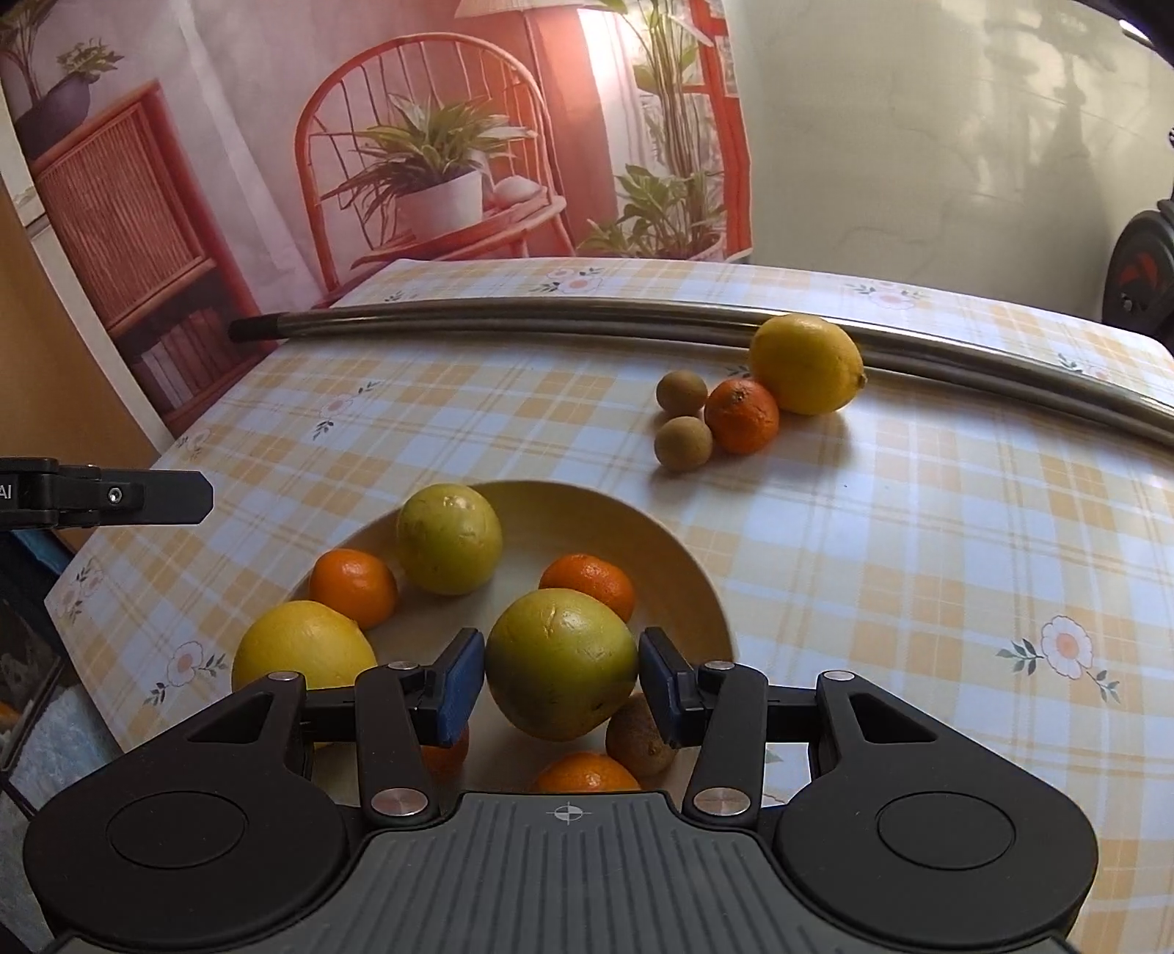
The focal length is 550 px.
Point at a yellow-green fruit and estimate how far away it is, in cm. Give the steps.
Location: (561, 665)
Edge pixels: (505, 610), (611, 716)
Span in the image = √((611 − 505)² + (716 − 610)²) = 150 px
Actual span ≈ 3.8 cm
Depth = focal length × actual span ÷ span in the image = 550 × 3.8 ÷ 150 = 13.9 cm
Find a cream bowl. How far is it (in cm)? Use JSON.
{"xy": [683, 573], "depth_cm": 20.0}
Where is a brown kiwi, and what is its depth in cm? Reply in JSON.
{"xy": [640, 739], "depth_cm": 15.8}
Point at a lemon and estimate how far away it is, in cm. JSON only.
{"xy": [304, 649], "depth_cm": 17.8}
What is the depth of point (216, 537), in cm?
31.9
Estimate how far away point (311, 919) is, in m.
0.037
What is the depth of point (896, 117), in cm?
82.7
